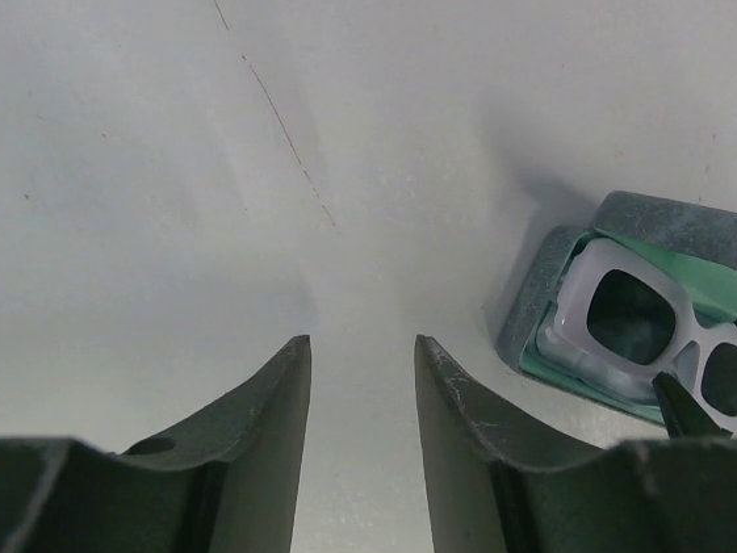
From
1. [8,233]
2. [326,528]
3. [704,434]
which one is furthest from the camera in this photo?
[326,528]

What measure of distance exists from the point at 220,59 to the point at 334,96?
0.04m

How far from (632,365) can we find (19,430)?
22.4 centimetres

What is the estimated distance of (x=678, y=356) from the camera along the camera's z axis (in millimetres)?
222

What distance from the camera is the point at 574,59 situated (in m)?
0.20

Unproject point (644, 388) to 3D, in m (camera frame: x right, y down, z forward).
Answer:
(0.116, 0.047, 0.214)

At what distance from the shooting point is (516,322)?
0.692ft

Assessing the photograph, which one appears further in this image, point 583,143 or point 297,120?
point 583,143

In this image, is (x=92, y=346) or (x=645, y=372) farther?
(x=645, y=372)

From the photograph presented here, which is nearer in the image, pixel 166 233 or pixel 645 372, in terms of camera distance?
pixel 166 233

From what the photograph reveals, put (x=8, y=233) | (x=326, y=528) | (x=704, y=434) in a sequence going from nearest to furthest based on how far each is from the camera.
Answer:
1. (x=8, y=233)
2. (x=704, y=434)
3. (x=326, y=528)

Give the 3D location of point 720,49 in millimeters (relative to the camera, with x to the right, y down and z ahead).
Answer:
(155, -100, 222)

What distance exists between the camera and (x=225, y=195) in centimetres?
16.2

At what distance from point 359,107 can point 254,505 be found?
13.3 cm

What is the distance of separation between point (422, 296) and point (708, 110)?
160 millimetres

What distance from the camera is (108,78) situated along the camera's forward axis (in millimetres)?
143

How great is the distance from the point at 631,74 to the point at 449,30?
0.09m

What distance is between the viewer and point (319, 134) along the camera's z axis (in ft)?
0.55

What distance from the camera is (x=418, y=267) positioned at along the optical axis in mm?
193

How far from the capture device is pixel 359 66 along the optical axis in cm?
16.8

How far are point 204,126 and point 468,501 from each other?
130 millimetres

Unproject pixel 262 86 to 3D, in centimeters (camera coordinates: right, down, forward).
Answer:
(-3.3, -5.9, 15.8)

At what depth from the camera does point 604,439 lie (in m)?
0.25
